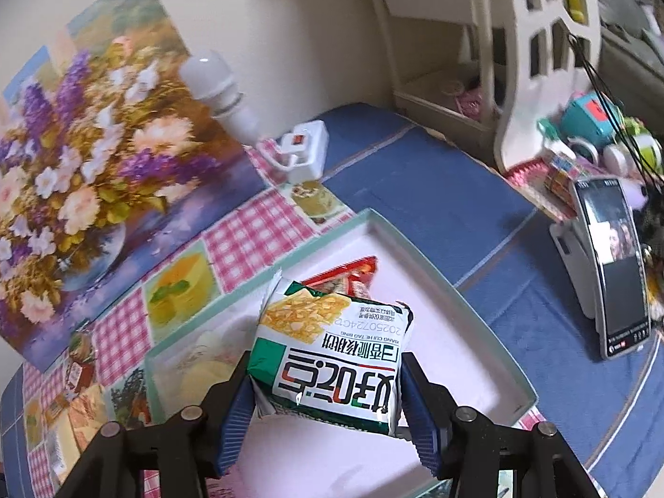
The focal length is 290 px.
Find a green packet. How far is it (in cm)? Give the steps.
Position in the image: (326, 355)
Opposite edges: (254, 342), (400, 363)
Apparent size = sqrt((400 - 254)^2 + (363 - 342)^2) = 148 px
Real size: about 5.6 cm
Depth = focal length * real size / apparent size = 290 * 5.6 / 148 = 11.0 cm
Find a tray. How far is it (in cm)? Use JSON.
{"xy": [316, 479], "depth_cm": 19.2}
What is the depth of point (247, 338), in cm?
27.6
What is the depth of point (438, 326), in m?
0.232
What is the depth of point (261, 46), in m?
0.339
